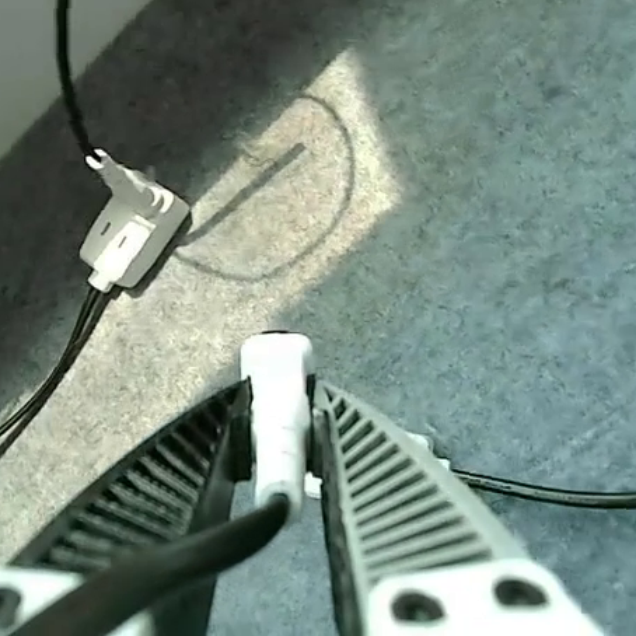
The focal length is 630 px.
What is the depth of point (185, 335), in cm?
31.3
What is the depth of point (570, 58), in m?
0.281
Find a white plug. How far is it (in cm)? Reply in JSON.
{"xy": [278, 370], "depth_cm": 13.6}
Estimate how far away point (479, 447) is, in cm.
25.6
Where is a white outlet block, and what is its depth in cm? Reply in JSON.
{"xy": [129, 231], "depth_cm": 32.5}
